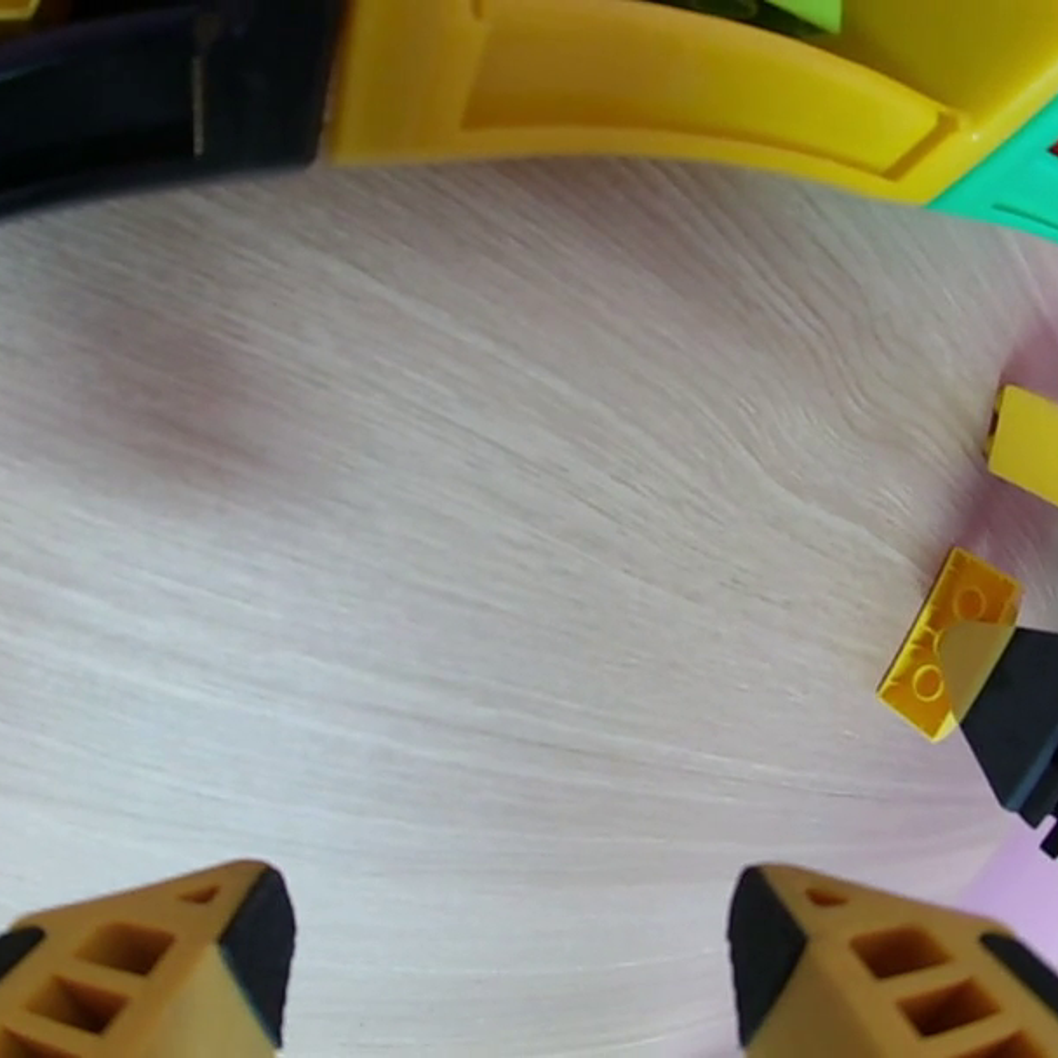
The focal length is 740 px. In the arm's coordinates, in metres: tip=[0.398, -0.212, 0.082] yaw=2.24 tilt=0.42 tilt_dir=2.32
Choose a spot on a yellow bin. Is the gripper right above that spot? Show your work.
Yellow bin: pixel (883, 108)
Where the gripper would land: (370, 637)
Error right in the image ~ 0.077 m
Error up in the image ~ 0.109 m
Image right, in the arm's axes = (cos(yaw), sin(yaw)) = (cos(2.24), sin(2.24)) = (-0.620, 0.784)
Image up, in the arm's axes = (-sin(yaw), cos(yaw)) = (-0.784, -0.620)
Move = error right * image right + error up * image up = 0.077 * (-0.620, 0.784) + 0.109 * (-0.784, -0.620) = (-0.133, -0.007) m
Goal = tip + move = (0.398, -0.212) + (-0.133, -0.007) = (0.265, -0.219) m
Length of the move = sqrt((-0.133)**2 + (-0.007)**2) = 0.133 m
Lined up (within 0.02 m)? 0.133 >= 0.02, so no
